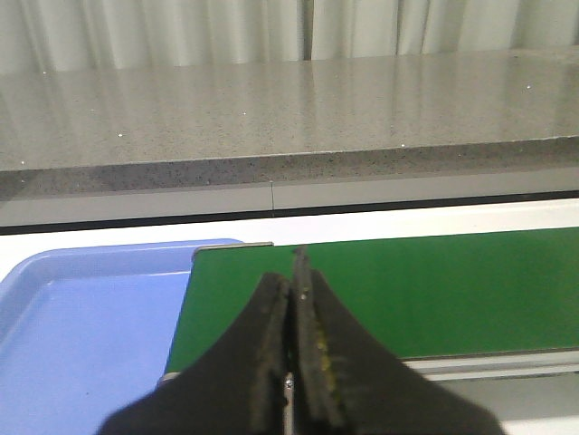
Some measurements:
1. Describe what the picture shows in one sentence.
A dark, blurry gripper is in front of a flat green panel with a light edge, next to a blue tray-like area, with a speckled grey-brown surface and pale vertical panels behind.
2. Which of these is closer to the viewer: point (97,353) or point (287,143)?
Point (97,353).
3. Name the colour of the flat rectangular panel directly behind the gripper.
Dark green
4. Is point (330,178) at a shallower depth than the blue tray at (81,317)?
No.
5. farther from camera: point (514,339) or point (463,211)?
Point (463,211).
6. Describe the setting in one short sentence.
It looks like an indoor workspace with flat surfaces and a speckled, countertop-like slab at the back.
